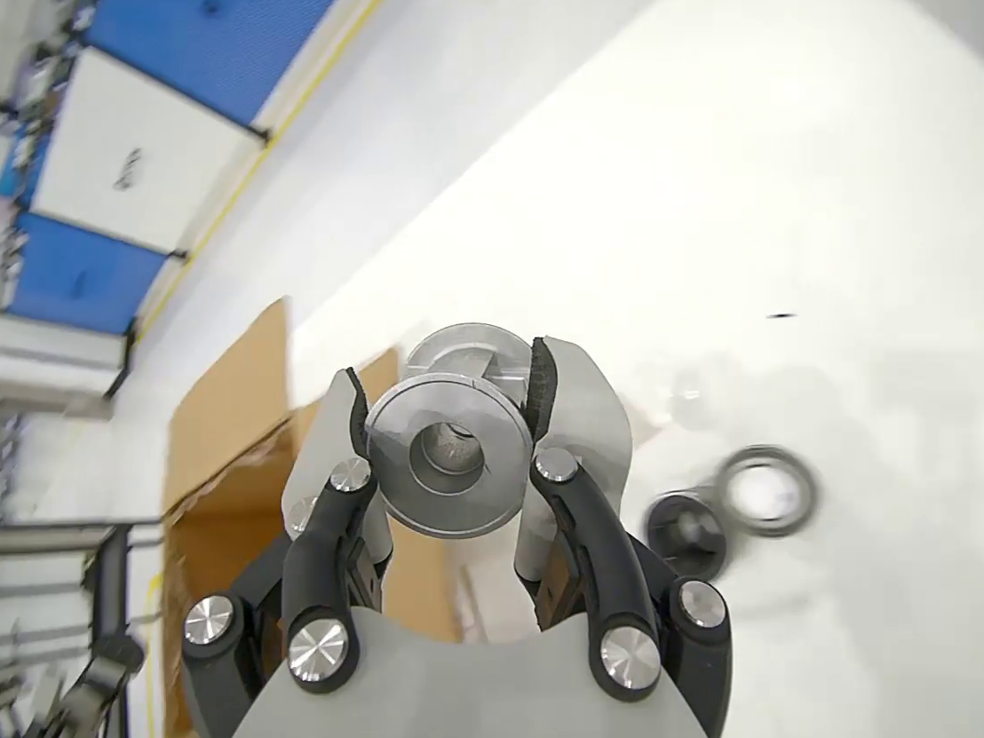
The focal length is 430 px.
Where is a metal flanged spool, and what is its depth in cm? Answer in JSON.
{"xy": [448, 435], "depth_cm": 11.3}
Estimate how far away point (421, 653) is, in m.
0.059
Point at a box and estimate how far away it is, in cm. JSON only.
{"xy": [235, 432], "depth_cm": 39.7}
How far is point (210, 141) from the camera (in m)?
2.753
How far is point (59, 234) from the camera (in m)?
2.982
